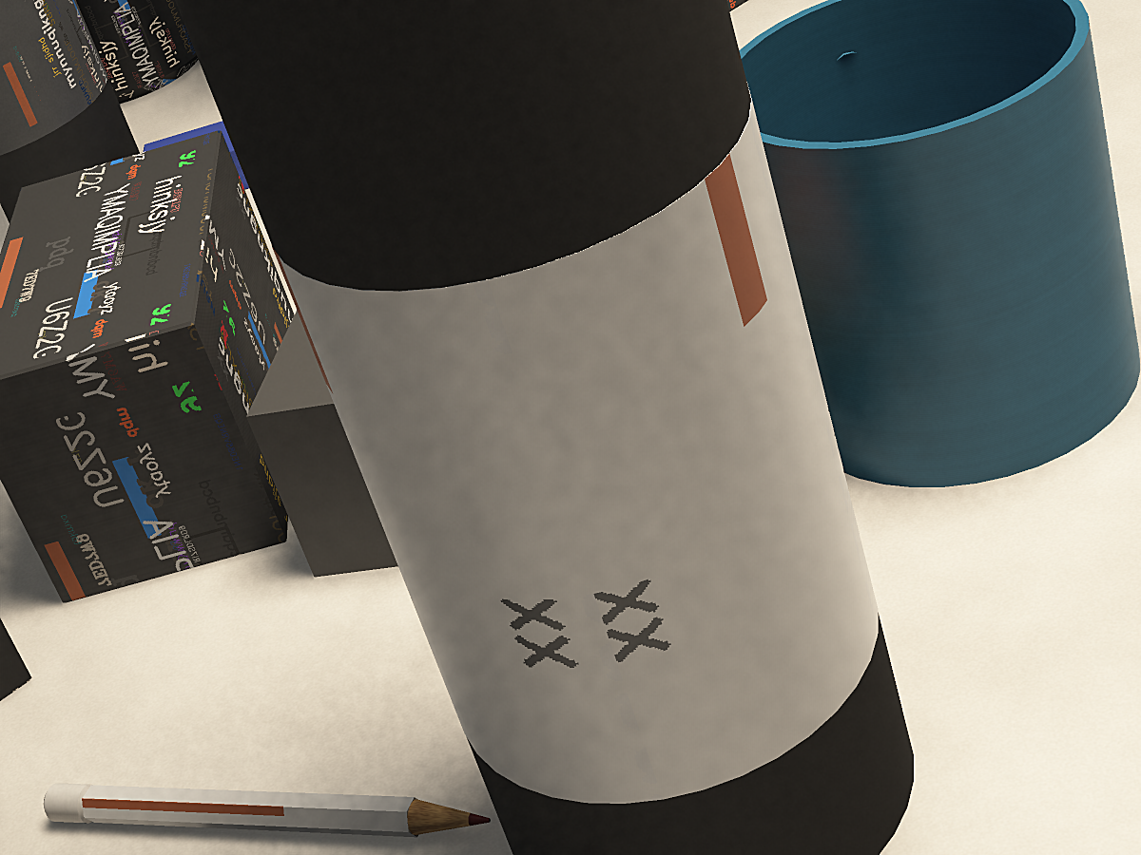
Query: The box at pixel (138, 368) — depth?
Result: Roughly 21.7 in.
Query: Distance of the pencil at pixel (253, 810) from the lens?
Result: I'd say 19.0 in.
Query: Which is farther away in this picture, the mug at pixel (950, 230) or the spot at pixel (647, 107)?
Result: The mug at pixel (950, 230), by depth.
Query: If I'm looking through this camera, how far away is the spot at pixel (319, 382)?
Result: Around 21.4 in.
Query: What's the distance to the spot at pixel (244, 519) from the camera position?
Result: The spot at pixel (244, 519) sits about 22.8 in away.
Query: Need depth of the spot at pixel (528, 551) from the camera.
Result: The camera is 14.6 in from the spot at pixel (528, 551).
